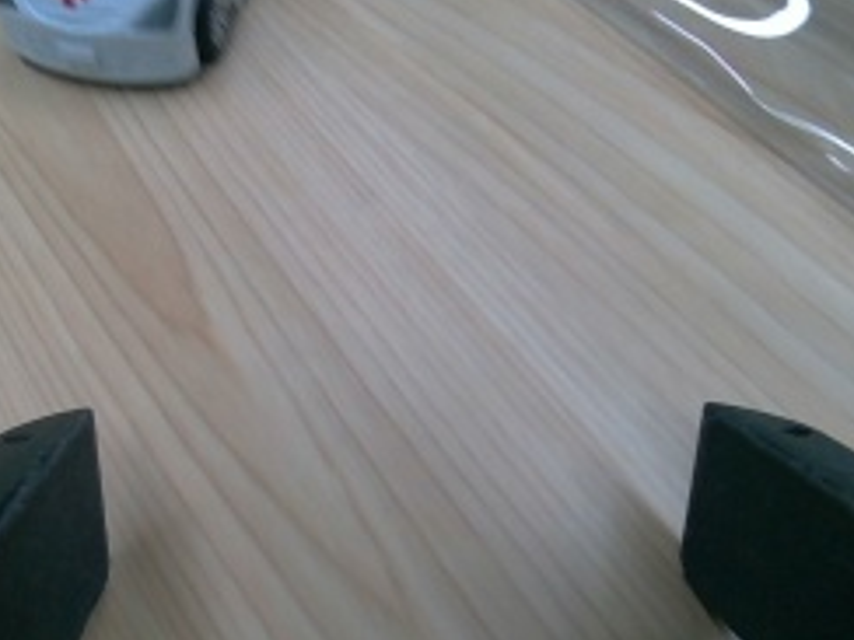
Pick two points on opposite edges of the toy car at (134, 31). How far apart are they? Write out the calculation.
Real size ≈ 4.1 cm
Opposite edges: (8, 31), (232, 31)
Size in pixels = 232 - 8 = 224 px
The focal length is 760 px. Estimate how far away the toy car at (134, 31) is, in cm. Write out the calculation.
Distance from the camera = focal length × real size / size in pixels = 760 × 4.1 / 224 = 13.9 cm
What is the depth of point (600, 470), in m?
0.11
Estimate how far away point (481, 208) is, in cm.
13.2
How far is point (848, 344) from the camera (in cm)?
11.9
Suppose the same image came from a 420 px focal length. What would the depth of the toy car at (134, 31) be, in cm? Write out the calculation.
Distance from the camera = focal length × real size / size in pixels = 420 × 4.1 / 224 = 7.7 cm
